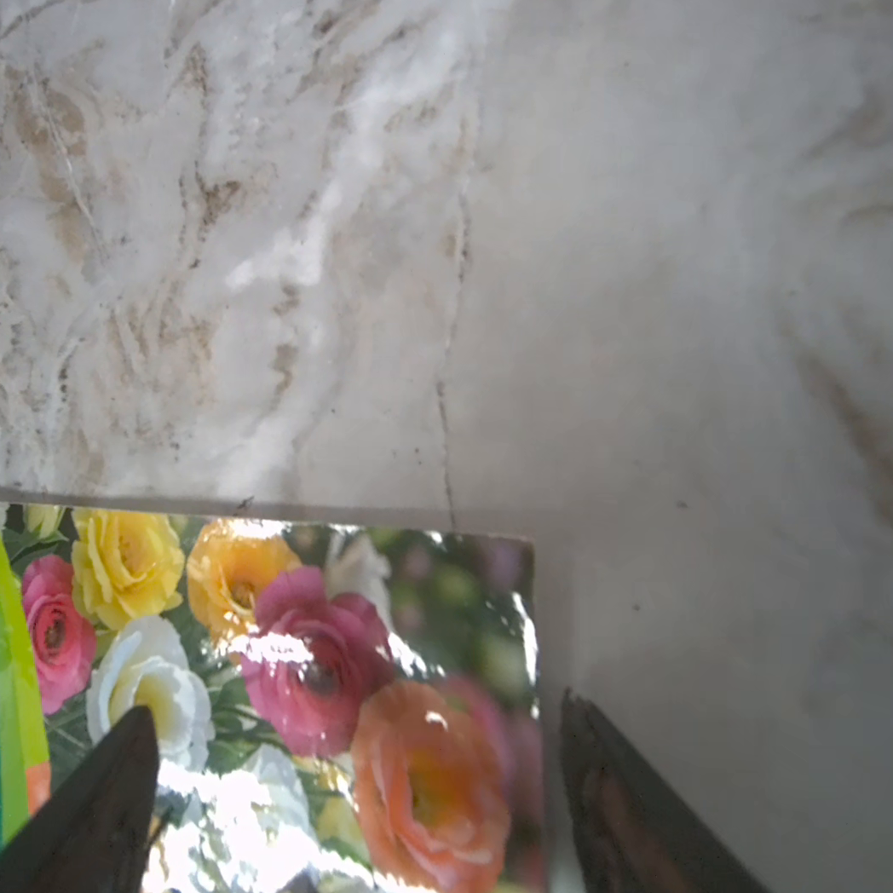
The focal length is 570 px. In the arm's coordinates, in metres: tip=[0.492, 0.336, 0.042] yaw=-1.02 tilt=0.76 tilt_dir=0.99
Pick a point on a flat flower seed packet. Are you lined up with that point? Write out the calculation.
Flat flower seed packet: at (262, 653)
Spot straight below the gripper: (393, 711)
Gap right in the picture ≈ -0.029 m
Gap up in the picture ≈ 0.007 m
Picture right, in the arm's axes = (cos(yaw), sin(yaw)) = (cos(-1.02), sin(-1.02)) = (0.523, -0.852)
Picture up, in the arm's axes = (-sin(yaw), cos(yaw)) = (0.852, 0.523)
Move = gap right * picture right + gap up * picture up = -0.029 * (0.523, -0.852) + 0.007 * (0.852, 0.523) = (-0.009, 0.028) m
Target = tip + move = (0.492, 0.336) + (-0.009, 0.028) = (0.483, 0.364) m
Distance to move = sqrt((-0.009)^2 + 0.028^2) = 0.029 m
Lined up (within 0.02 m)? 0.029 >= 0.02, so no
